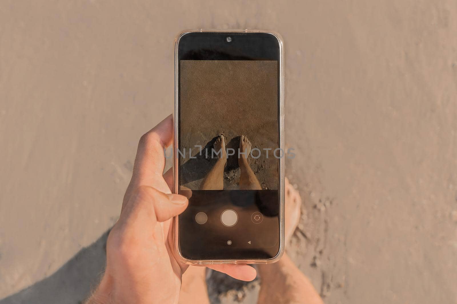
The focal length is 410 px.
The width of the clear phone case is 3 in.
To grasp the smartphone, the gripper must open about 3 in.
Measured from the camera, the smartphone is 11 in away.
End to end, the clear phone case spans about 6 in.
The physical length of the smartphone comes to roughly 6 in.
